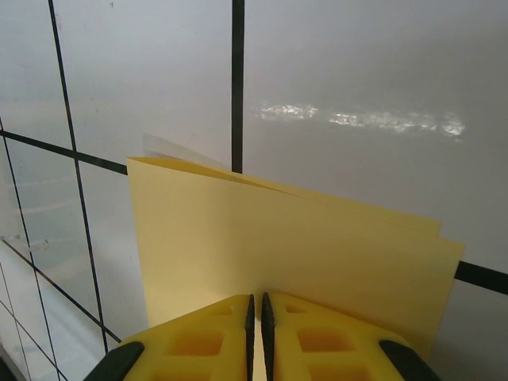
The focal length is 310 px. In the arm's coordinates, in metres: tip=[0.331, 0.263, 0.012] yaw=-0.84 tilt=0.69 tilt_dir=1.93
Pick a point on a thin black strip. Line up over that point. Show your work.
Thin black strip: at (239, 53)
Going straight down, the gripper lands at: (261, 309)
Gap right in the picture ≈ -0.004 m
Gap up in the picture ≈ 0.071 m
Picture right, in the arm's axes = (cos(yaw), sin(yaw)) = (cos(-0.84), sin(-0.84)) = (0.667, -0.745)
Picture up, in the arm's axes = (-sin(yaw), cos(yaw)) = (0.745, 0.667)
Move = gap right × picture right + gap up × picture up = -0.004 × (0.667, -0.745) + 0.071 × (0.745, 0.667) = (0.050, 0.050) m
New position = tip + move = (0.331, 0.263) + (0.050, 0.050) = (0.381, 0.313) m
Distance to move = √(0.050² + 0.050²) = 0.071 m
Lined up before the move (within 0.02 m)? 0.071 ≥ 0.02, so no
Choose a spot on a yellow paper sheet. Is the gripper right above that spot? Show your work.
Yellow paper sheet: at (425, 225)
Going straight down, the gripper lands at: (261, 309)
Gap right in the picture ≈ 0.041 m
Gap up in the picture ≈ 0.033 m
Picture right, in the arm's axes = (cos(yaw), sin(yaw)) = (cos(-0.84), sin(-0.84)) = (0.667, -0.745)
Picture up, in the arm's axes = (-sin(yaw), cos(yaw)) = (0.745, 0.667)
Move = gap right × picture right + gap up × picture up = 0.041 × (0.667, -0.745) + 0.033 × (0.745, 0.667) = (0.052, -0.009) m
New position = tip + move = (0.331, 0.263) + (0.052, -0.009) = (0.383, 0.254) m
Distance to move = √(0.052² + (-0.009)²) = 0.053 m
Lined up (within 0.02 m)? 0.053 ≥ 0.02, so no
